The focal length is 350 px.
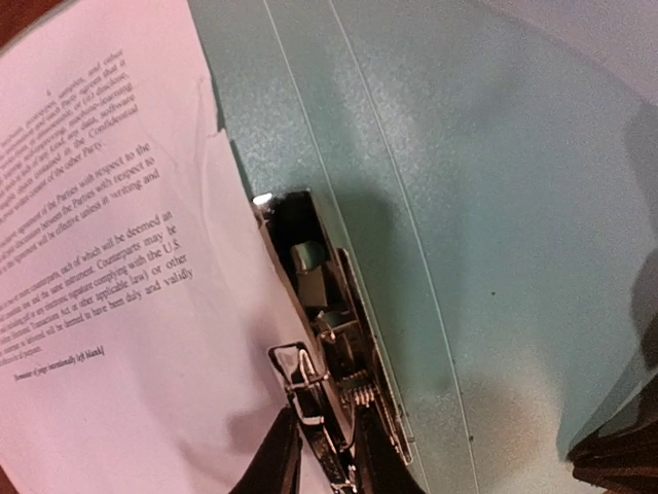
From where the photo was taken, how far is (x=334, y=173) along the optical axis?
104 mm

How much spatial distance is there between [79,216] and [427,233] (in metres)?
0.12

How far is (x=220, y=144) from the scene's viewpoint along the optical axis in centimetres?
10.2

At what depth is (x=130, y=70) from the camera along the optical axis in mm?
97

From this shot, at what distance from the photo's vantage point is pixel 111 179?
10.0 centimetres

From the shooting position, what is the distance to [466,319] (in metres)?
0.11

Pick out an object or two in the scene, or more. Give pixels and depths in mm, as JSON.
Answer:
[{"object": "metal clip", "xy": [321, 340], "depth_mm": 97}, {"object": "plain file", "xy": [113, 257], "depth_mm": 102}]

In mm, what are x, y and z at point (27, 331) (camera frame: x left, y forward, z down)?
(124, 105, 37)

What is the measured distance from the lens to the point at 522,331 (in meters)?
0.11

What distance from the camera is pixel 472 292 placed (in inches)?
4.26

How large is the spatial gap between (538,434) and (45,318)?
0.678 feet

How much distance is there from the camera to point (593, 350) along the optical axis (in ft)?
0.36

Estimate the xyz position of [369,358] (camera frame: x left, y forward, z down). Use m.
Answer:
(-0.013, 0.103, 0.036)

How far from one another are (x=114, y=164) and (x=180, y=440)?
0.327 feet

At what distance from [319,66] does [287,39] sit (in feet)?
0.05
